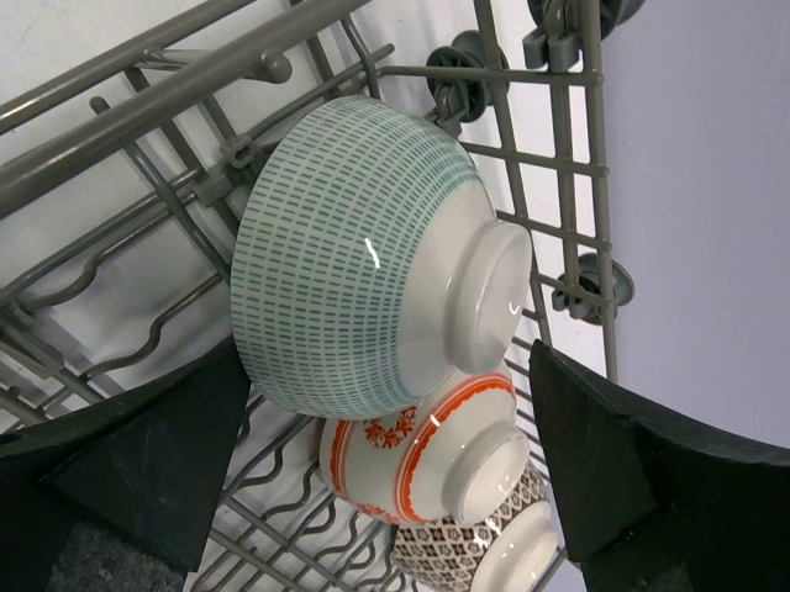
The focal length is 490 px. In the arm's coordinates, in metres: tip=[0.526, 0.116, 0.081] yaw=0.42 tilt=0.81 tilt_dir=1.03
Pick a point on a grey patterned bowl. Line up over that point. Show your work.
Grey patterned bowl: at (503, 554)
Where the gripper would land: (386, 354)
Gap right in the image: about 0.085 m
Gap up in the image: about -0.174 m
Image right, in the arm's axes = (cos(yaw), sin(yaw)) = (cos(0.42), sin(0.42)) = (0.913, 0.408)
Image up, in the arm's axes = (-sin(yaw), cos(yaw)) = (-0.408, 0.913)
Move = gap right * image right + gap up * image up = 0.085 * (0.913, 0.408) + (-0.174) * (-0.408, 0.913) = (0.149, -0.124) m
Target = tip + move = (0.526, 0.116) + (0.149, -0.124) = (0.675, -0.008) m
Length of the move = sqrt(0.149^2 + (-0.124)^2) = 0.194 m
Lined up to begin with (within 0.02 m)? 0.194 >= 0.02, so no
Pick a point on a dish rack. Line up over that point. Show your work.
Dish rack: at (305, 542)
Where the gripper would land: (386, 354)
Gap right in the image: about -0.006 m
Gap up in the image: about -0.148 m
Image right, in the arm's axes = (cos(yaw), sin(yaw)) = (cos(0.42), sin(0.42)) = (0.913, 0.408)
Image up, in the arm's axes = (-sin(yaw), cos(yaw)) = (-0.408, 0.913)
Move = gap right * image right + gap up * image up = -0.006 * (0.913, 0.408) + (-0.148) * (-0.408, 0.913) = (0.055, -0.138) m
Target = tip + move = (0.526, 0.116) + (0.055, -0.138) = (0.581, -0.022) m
Length of the move = sqrt(0.055^2 + (-0.138)^2) = 0.149 m
Lined up to begin with (within 0.02 m)? 0.149 >= 0.02, so no
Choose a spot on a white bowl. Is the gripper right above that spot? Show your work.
White bowl: at (448, 455)
Where the gripper would land: (386, 354)
Gap right in the image: about 0.038 m
Gap up in the image: about -0.070 m
Image right, in the arm's axes = (cos(yaw), sin(yaw)) = (cos(0.42), sin(0.42)) = (0.913, 0.408)
Image up, in the arm's axes = (-sin(yaw), cos(yaw)) = (-0.408, 0.913)
Move = gap right * image right + gap up * image up = 0.038 * (0.913, 0.408) + (-0.070) * (-0.408, 0.913) = (0.063, -0.048) m
Target = tip + move = (0.526, 0.116) + (0.063, -0.048) = (0.589, 0.068) m
Length of the move = sqrt(0.063^2 + (-0.048)^2) = 0.079 m
Lined up (within 0.02 m)? 0.079 >= 0.02, so no
